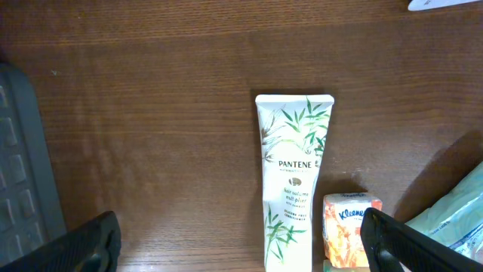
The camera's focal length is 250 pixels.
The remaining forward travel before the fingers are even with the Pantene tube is 15 cm.
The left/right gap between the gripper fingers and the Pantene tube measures 5 cm right.
